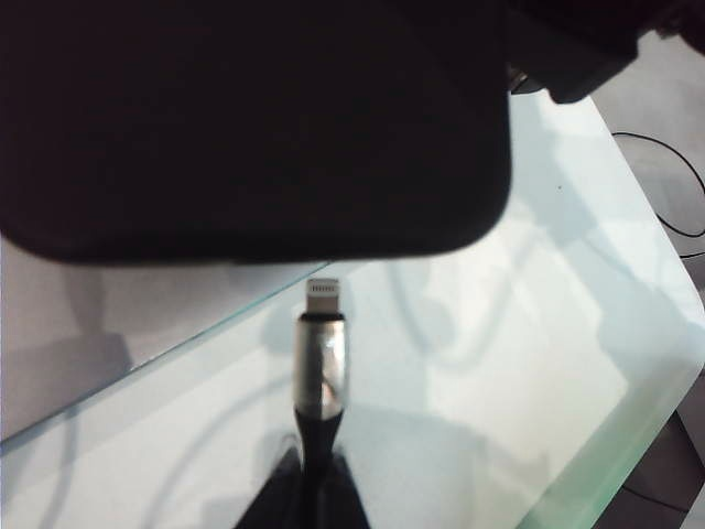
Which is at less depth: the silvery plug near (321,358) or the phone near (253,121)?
the phone
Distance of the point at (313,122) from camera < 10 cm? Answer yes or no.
yes
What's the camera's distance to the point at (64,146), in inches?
2.5 in
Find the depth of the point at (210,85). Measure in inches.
2.7 in
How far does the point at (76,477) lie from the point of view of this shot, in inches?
6.4 in
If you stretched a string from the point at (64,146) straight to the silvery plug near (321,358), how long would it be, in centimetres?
5.3 cm
